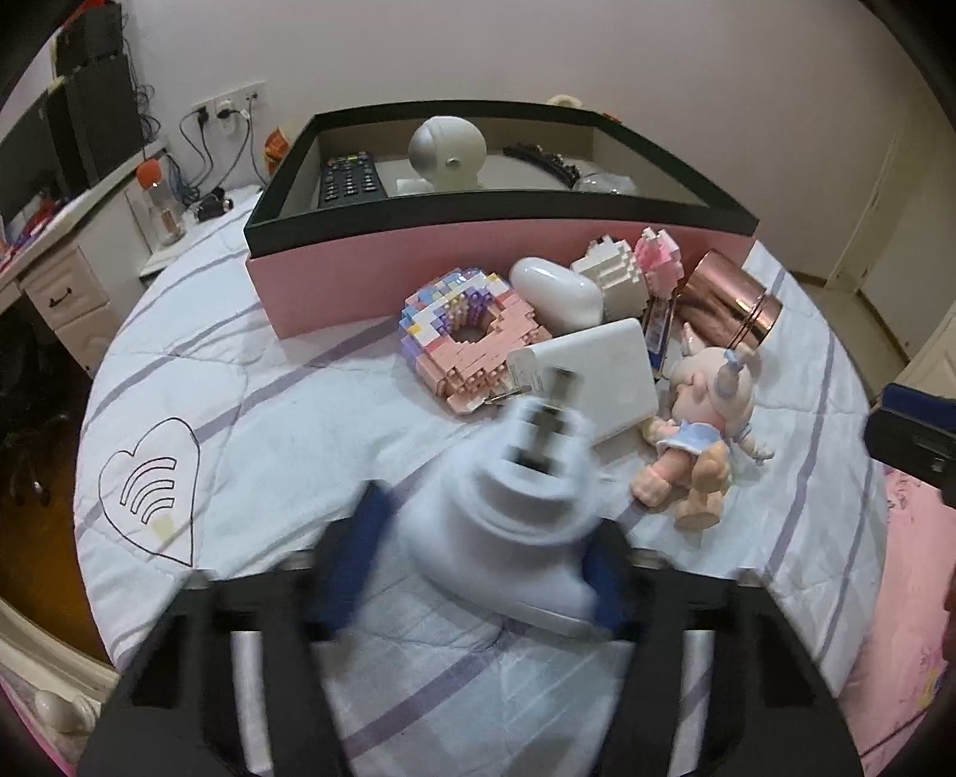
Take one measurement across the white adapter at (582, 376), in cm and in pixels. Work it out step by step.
Actual size ≈ 3.7 cm
Edge pixels: (571, 334), (600, 440)
Size in pixels = sqrt((600 - 571)^2 + (440 - 334)^2) = 110 px
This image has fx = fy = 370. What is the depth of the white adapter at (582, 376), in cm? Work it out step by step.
Distance from the camera = focal length * actual size / size in pixels = 370 * 3.7 / 110 = 12.4 cm
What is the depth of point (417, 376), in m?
0.15
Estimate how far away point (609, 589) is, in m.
0.07
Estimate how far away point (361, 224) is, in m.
0.13
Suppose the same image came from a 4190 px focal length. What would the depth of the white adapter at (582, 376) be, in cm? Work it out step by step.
Distance from the camera = focal length * actual size / size in pixels = 4190 * 3.7 / 110 = 140.9 cm
